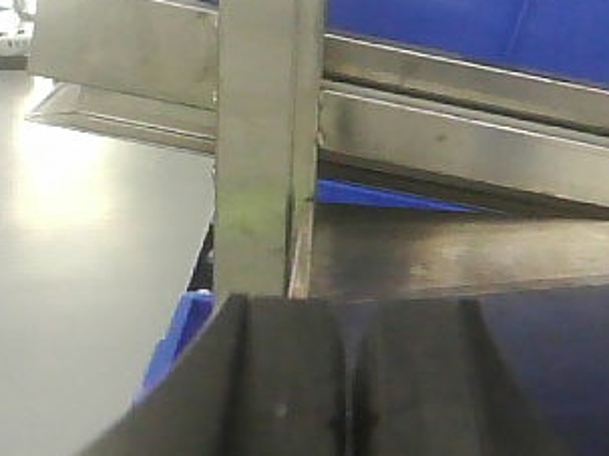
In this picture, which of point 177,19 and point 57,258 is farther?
point 57,258

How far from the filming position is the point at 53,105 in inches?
27.14

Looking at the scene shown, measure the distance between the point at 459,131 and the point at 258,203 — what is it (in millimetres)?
135

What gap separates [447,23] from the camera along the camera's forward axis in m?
0.716

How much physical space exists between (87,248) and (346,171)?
1.739 metres

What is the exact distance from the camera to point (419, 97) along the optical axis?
649 mm

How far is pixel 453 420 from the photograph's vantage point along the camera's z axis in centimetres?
9.0

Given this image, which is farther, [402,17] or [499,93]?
[402,17]

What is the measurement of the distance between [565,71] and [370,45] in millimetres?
176

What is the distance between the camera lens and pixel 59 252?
2.278 meters

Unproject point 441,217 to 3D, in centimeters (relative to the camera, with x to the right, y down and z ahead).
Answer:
(8.6, -0.6, 62.6)

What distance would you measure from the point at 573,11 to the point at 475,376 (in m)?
0.667

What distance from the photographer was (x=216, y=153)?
617mm

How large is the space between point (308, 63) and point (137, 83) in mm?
125

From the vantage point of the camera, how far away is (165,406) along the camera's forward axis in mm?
92

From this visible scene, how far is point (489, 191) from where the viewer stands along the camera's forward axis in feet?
2.115

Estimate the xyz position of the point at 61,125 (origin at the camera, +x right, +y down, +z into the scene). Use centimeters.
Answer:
(-16.7, -7.1, 68.4)

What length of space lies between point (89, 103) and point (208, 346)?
1.957 feet

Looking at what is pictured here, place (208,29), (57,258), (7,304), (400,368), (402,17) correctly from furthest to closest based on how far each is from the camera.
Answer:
(57,258)
(7,304)
(402,17)
(208,29)
(400,368)

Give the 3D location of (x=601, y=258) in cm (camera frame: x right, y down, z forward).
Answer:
(17.0, 1.7, 57.3)

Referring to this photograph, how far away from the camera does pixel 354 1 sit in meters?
0.709

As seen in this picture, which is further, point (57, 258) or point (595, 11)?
point (57, 258)

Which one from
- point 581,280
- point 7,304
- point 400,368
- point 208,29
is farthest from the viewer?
point 7,304
